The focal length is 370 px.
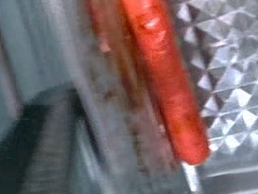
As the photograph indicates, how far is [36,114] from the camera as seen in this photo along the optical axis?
0.256ft

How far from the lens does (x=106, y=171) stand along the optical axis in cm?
9.3

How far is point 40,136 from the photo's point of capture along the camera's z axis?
0.236ft

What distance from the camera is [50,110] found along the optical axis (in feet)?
0.259

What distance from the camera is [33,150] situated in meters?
0.069

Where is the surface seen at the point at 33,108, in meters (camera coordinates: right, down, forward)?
(-0.020, 0.002, 0.081)

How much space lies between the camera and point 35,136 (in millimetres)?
72

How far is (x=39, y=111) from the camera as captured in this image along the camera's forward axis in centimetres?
7.9

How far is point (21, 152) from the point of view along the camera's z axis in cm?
6.9

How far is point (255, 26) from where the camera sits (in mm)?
254
